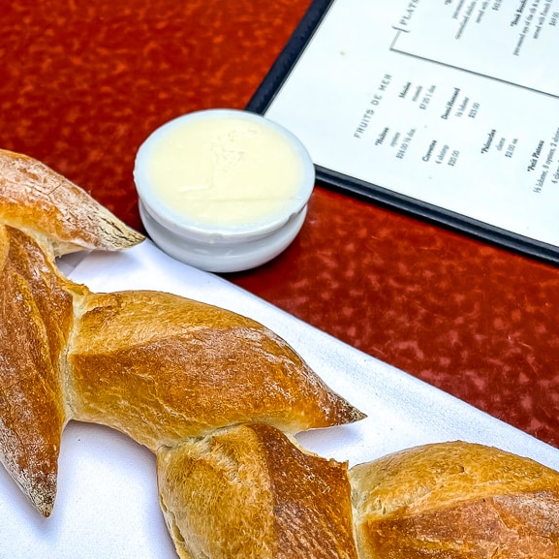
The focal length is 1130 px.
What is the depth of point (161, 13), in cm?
54.2
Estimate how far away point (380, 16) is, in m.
0.529
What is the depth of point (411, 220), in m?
0.465
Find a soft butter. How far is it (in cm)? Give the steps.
Pixel: (222, 189)
Edge pixels: (137, 184), (310, 191)
Span in pixels = √((310 - 137)² + (191 - 184)²) = 173 px
Real span ≈ 6.5 cm
Distance = focal length × real span / span in pixels = 1130 × 6.5 / 173 = 42.5 cm
